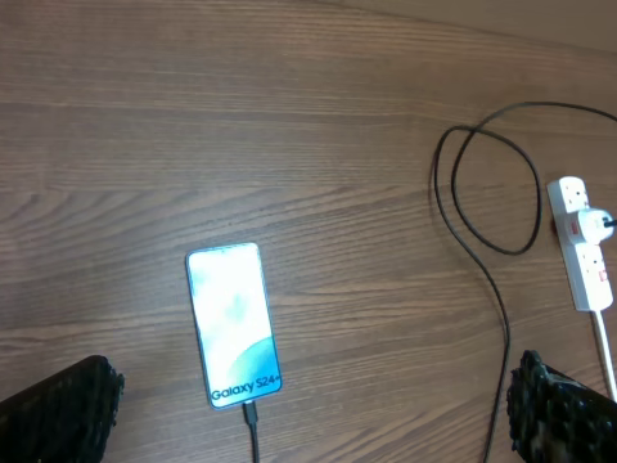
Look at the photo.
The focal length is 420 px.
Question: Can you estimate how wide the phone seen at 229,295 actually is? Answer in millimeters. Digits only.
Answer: 74

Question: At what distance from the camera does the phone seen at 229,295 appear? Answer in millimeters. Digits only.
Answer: 431

